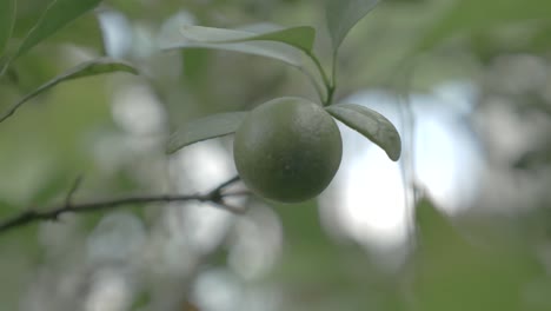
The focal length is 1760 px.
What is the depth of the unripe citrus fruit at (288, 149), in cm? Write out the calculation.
Opposite edges: (232, 149), (342, 149)
Physical size ≈ 3.0 cm
Size in the image = 342 - 232 = 110 px
Distance = focal length · physical size / size in the image = 1760 · 3.0 / 110 = 48.0 cm
